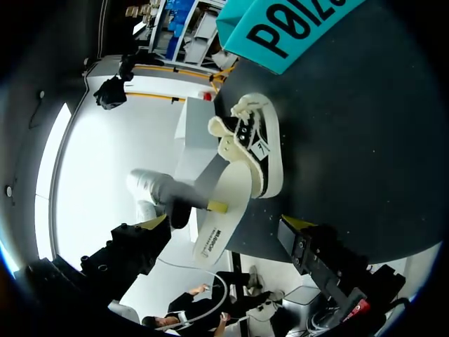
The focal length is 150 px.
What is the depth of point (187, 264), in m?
1.447
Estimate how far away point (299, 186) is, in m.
0.249
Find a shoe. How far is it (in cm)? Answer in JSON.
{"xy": [248, 133], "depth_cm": 28.4}
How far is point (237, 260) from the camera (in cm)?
160.1
